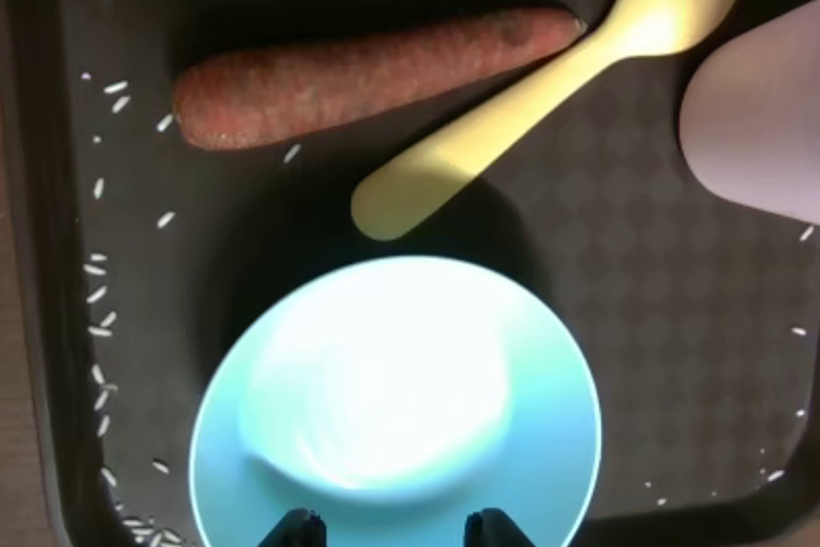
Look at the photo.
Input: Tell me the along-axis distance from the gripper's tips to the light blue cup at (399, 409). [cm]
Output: About 11.9 cm.
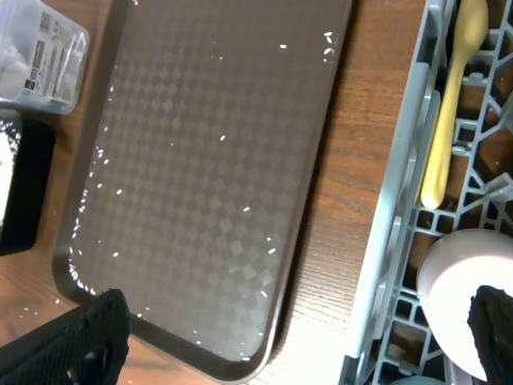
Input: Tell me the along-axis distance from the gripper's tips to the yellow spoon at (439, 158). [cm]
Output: About 15.2 cm.
